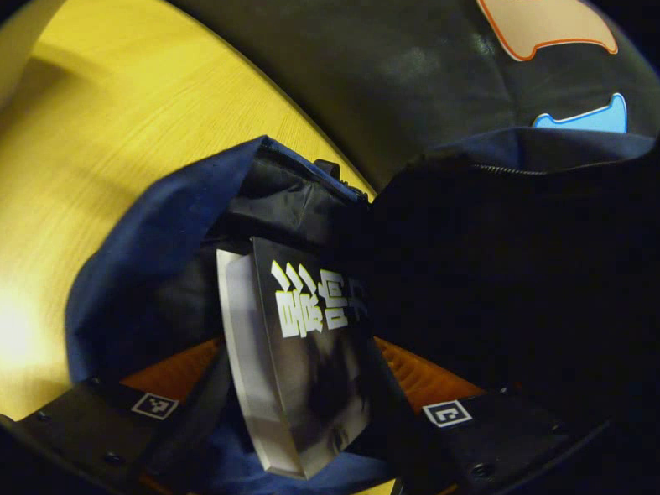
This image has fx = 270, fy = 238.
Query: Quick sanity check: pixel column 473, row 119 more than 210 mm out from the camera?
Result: yep
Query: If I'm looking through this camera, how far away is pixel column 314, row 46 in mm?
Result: Roughly 243 mm.
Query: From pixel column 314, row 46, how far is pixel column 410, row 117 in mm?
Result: Approximately 165 mm.
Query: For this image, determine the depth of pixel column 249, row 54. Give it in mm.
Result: Estimated at 261 mm.
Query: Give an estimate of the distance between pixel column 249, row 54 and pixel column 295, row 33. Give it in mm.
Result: It's about 78 mm.
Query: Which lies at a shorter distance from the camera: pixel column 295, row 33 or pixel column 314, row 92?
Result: Pixel column 295, row 33 is closest.
